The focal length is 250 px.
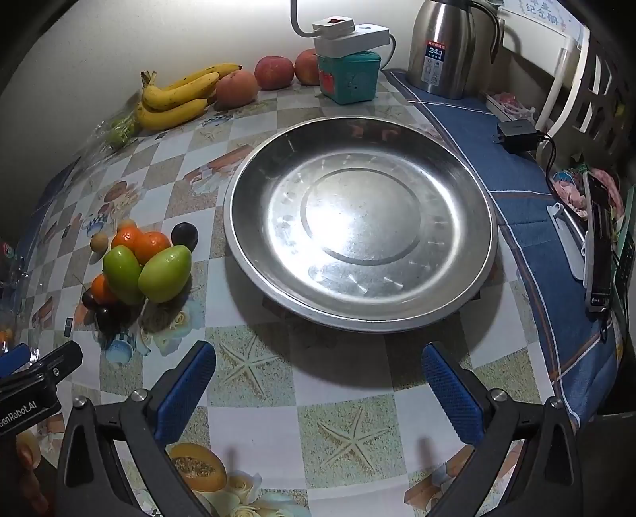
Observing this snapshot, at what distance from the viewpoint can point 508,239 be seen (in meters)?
0.19

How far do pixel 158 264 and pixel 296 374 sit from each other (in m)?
0.14

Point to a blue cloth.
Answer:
[529, 191]

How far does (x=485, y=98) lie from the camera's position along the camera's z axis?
366mm

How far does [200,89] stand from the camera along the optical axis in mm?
293

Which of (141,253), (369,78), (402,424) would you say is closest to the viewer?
(402,424)

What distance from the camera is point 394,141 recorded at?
234mm

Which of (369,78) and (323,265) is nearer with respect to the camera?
(323,265)

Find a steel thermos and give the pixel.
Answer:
(445, 44)

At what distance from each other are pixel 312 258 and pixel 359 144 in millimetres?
153

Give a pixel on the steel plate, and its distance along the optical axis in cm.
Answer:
(254, 255), 17.6 cm

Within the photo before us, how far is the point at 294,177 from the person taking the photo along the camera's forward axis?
9.24 inches

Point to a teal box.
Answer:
(350, 76)

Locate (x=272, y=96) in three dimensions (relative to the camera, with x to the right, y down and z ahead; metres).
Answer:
(-0.077, -0.306, 0.336)

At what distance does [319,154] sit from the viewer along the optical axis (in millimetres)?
245

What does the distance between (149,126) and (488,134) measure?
23.54 inches

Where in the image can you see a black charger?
(517, 133)

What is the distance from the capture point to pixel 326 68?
26.5 centimetres

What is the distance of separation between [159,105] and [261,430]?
498 mm

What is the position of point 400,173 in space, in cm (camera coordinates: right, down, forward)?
(8.8, -10.6, 23.2)

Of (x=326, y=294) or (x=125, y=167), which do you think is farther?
(x=125, y=167)

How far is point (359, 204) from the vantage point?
0.22 m
